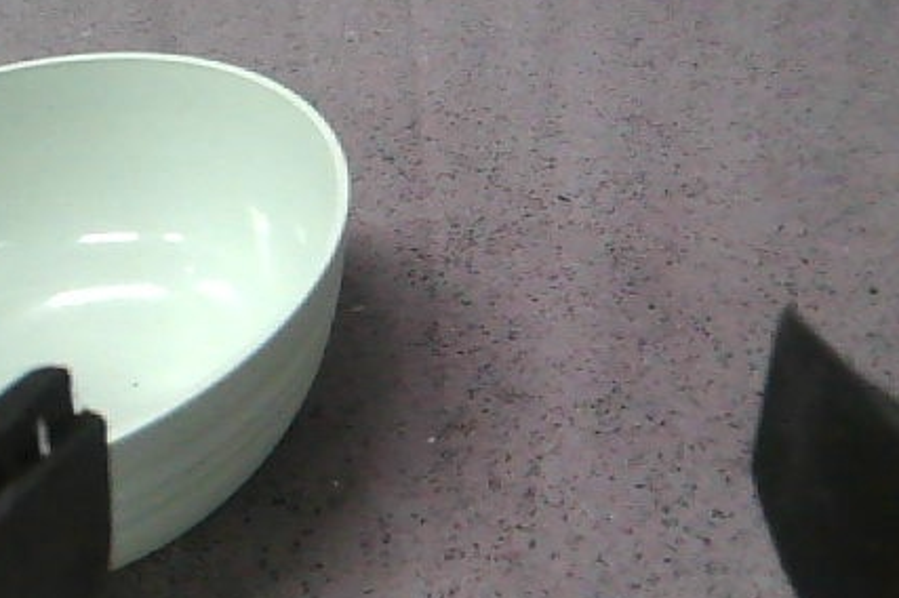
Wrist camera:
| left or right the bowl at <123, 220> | left |
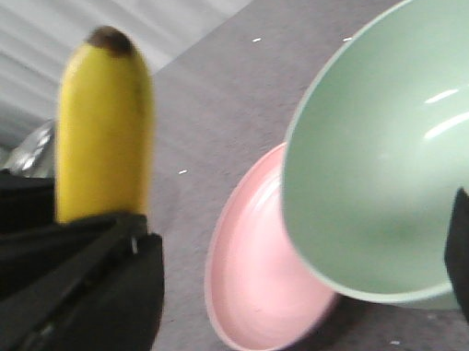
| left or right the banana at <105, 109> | left |
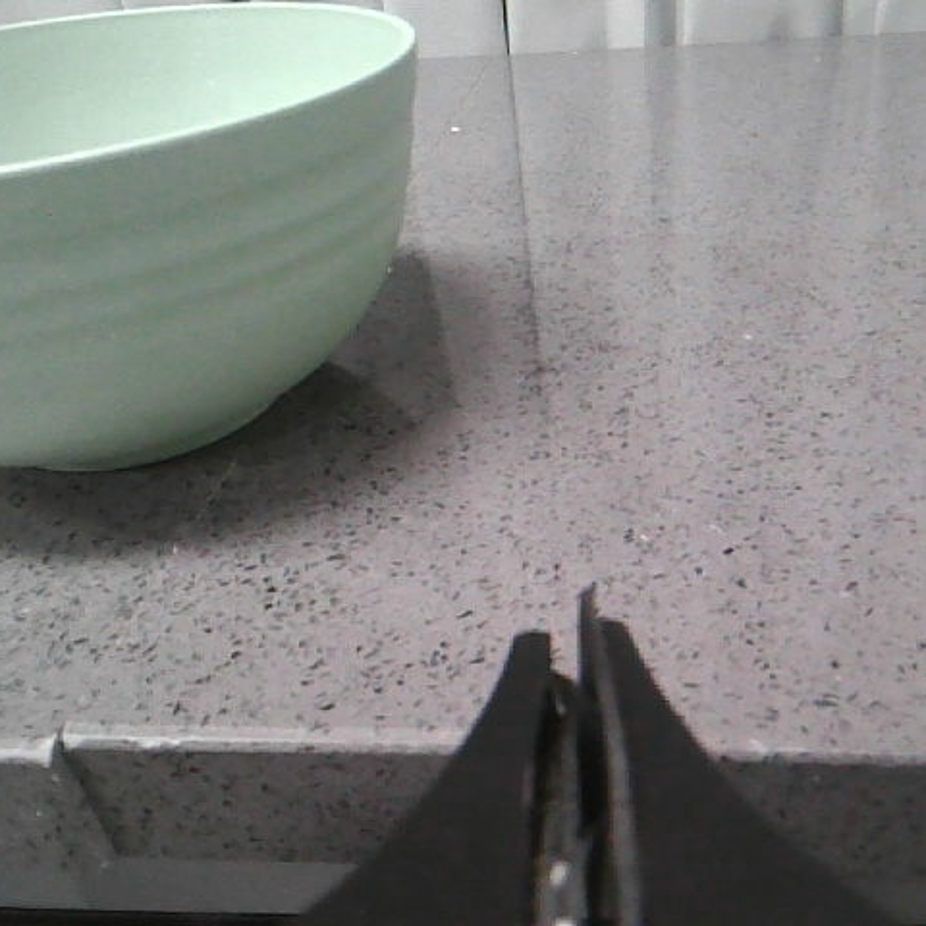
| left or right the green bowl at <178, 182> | left |
